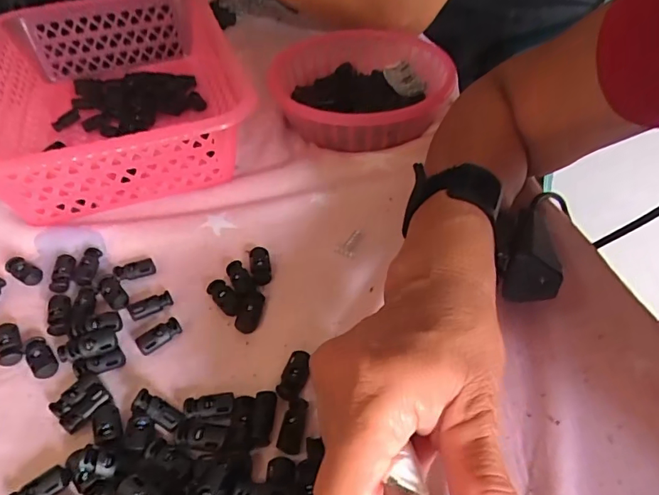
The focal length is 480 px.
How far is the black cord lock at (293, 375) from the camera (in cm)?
27.7
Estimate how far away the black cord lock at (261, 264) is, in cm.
33.5
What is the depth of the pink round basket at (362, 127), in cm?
46.9
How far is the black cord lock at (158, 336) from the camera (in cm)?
30.1
